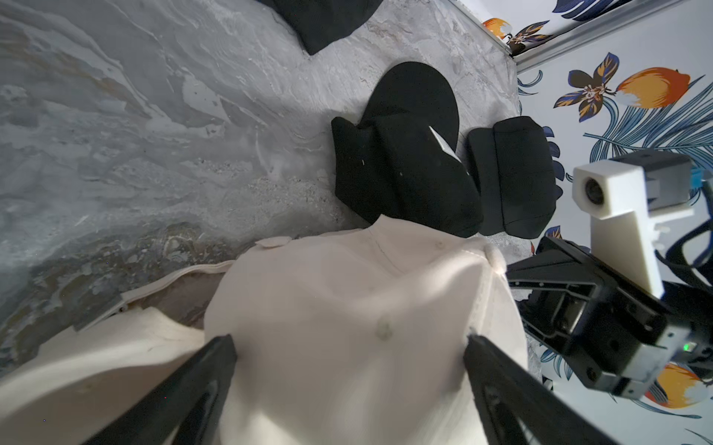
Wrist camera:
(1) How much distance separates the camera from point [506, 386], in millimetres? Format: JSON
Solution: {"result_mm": 76}
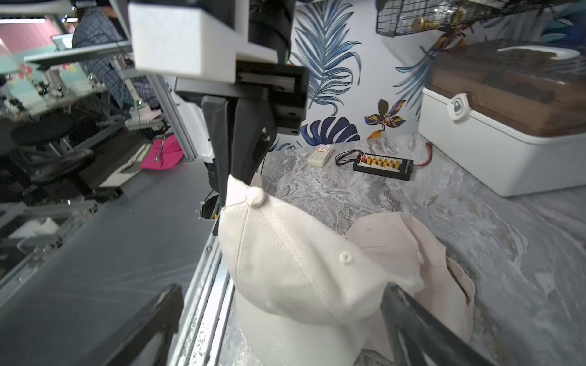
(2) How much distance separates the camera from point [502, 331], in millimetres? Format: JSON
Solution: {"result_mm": 268}
